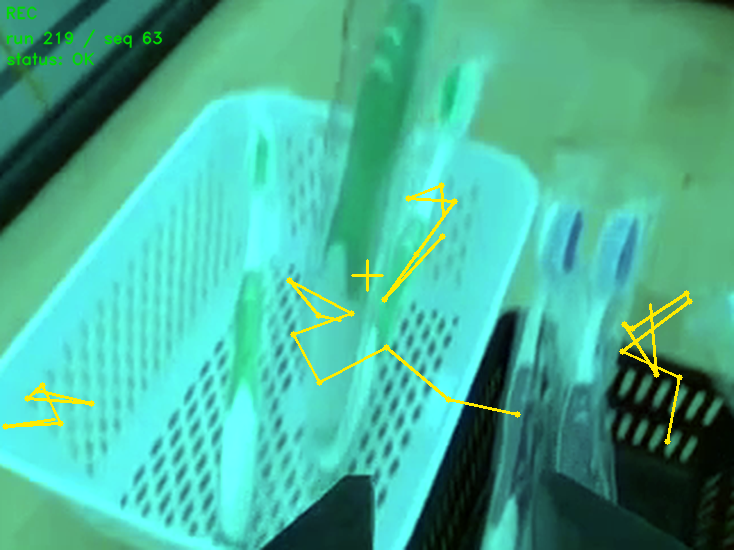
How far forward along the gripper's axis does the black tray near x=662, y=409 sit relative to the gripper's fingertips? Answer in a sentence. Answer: Looking down the gripper's axis, the fingertips are behind the black tray near x=662, y=409 by 17.5 centimetres.
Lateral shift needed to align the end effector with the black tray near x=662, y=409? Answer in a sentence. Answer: The sideways correction needed to align the end effector with the black tray near x=662, y=409 is 10.2 centimetres right.
